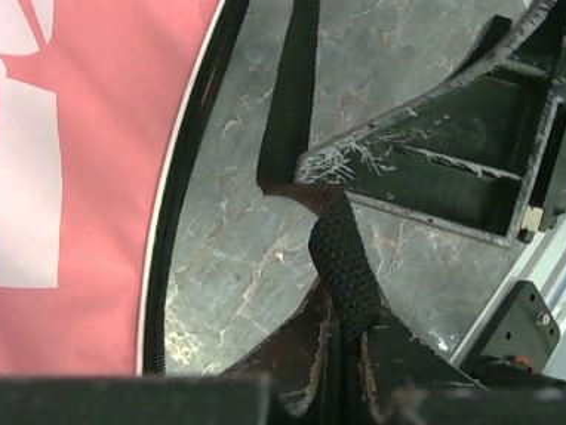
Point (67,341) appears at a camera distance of twenty-eight centimetres.
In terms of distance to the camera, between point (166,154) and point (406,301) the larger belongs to point (406,301).
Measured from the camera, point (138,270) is thirty centimetres away.
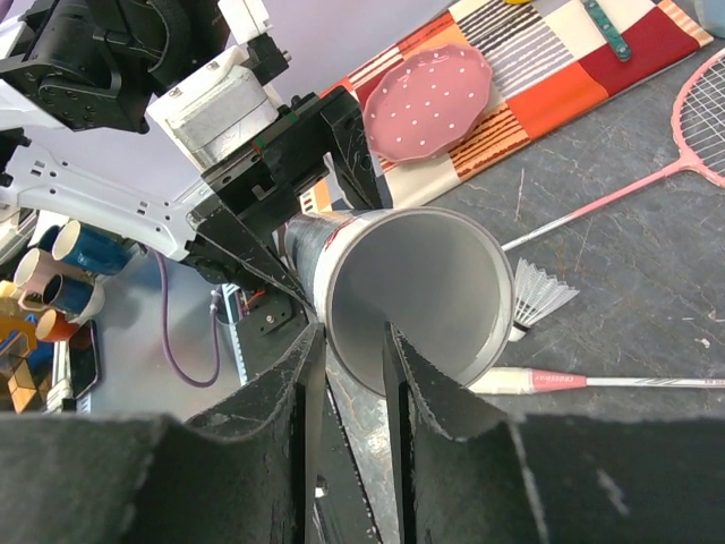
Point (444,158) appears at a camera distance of fifty-eight centimetres.
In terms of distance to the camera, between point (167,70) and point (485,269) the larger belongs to point (167,70).
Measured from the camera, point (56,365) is eighty-nine centimetres away.
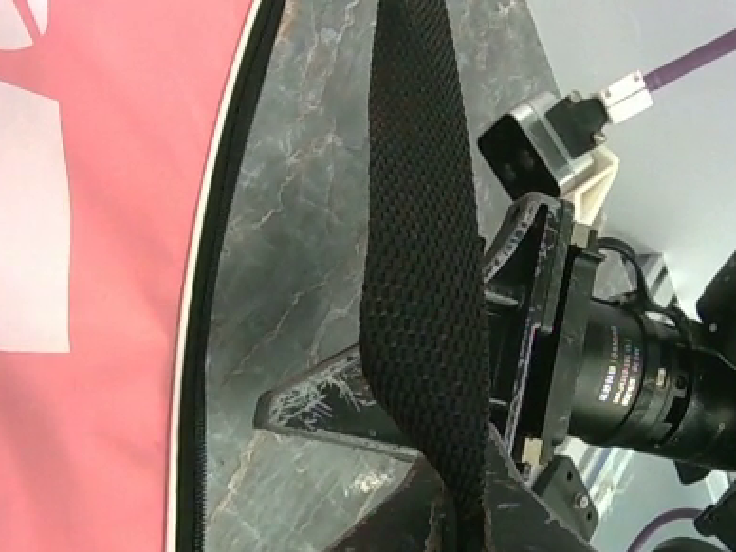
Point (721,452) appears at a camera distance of twenty-eight centimetres.
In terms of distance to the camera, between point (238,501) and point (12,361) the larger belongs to point (238,501).
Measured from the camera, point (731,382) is twenty-seven centimetres away.
